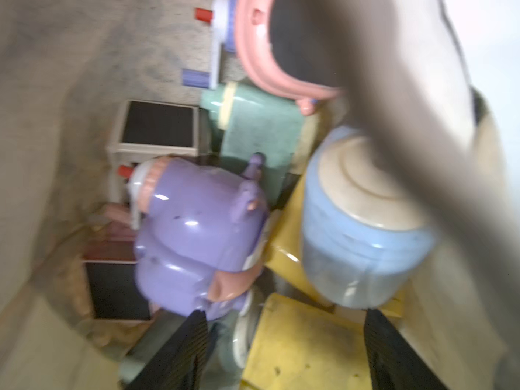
Q: The purple sharpener at [199, 230] - right of the hand or not? Format: JSON
A: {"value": false}
Q: In the wrist image, what vertical offset does the purple sharpener at [199, 230] have from the end effector's pointing axis? Give it in cm. Format: JSON Count down as positive.
A: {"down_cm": -0.9}
Q: Gripper-to-yellow pencil sharpener at [302, 357] alignment offset, please. Give it in cm. Format: JSON Positive means right and down.
A: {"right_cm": 0.9, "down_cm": 6.8}
Q: What is the distance between the camera and the yellow pencil sharpener at [302, 357]? Give it in cm. Format: JSON
A: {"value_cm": 15.0}
